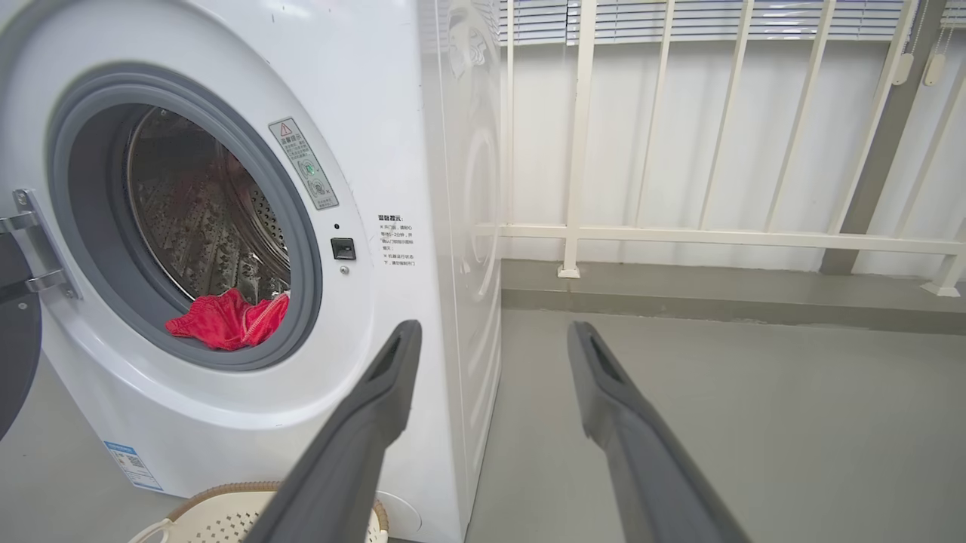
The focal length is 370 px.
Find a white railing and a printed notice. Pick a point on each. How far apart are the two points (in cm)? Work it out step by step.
White railing: at (575, 231), depth ≈ 126.0 cm
Printed notice: at (397, 240), depth ≈ 32.8 cm
Gap in the image plane ≈ 43.8 cm
Depth gap = 126.0 - 32.8 = 93.2 cm
Distance = √(gap in the image plane² + depth gap²) = √(43.8² + 93.2²) = 103.0 cm
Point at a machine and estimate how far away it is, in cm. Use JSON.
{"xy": [250, 149], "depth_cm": 33.1}
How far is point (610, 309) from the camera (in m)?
1.201
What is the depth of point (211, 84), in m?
0.312
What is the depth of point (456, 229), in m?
0.390
